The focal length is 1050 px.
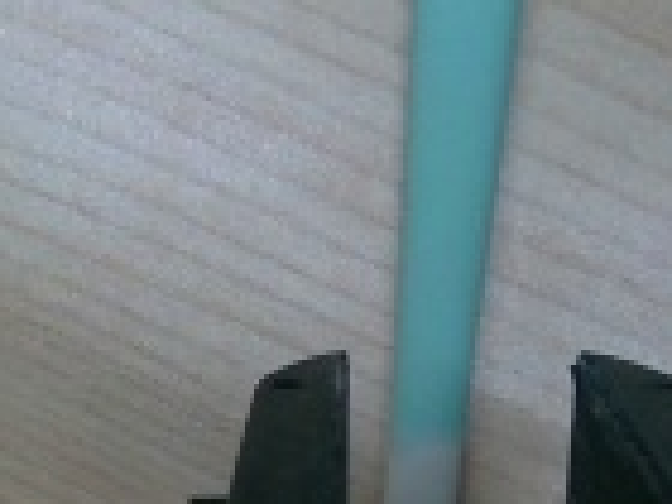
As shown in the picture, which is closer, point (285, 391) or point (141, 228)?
point (285, 391)

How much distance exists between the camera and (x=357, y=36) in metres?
0.143

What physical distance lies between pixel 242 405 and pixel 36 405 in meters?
0.027

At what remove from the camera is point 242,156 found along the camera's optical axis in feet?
0.463

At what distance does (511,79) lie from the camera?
14.0 centimetres

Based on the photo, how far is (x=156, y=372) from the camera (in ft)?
0.451

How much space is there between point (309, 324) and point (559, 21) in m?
0.052

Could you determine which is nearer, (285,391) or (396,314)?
(285,391)

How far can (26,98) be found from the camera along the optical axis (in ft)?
0.472

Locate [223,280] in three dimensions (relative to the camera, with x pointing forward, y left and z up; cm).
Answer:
(13.9, 1.5, -0.4)

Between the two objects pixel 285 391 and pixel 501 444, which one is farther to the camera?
pixel 501 444

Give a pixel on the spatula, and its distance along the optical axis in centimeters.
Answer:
[448, 208], 13.6 centimeters

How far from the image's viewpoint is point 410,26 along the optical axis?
0.143 meters

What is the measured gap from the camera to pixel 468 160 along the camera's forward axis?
5.38 inches

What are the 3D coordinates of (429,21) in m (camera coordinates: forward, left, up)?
(0.140, -0.012, 0.030)

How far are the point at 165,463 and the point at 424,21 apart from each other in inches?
2.63

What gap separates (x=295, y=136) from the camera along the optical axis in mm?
141
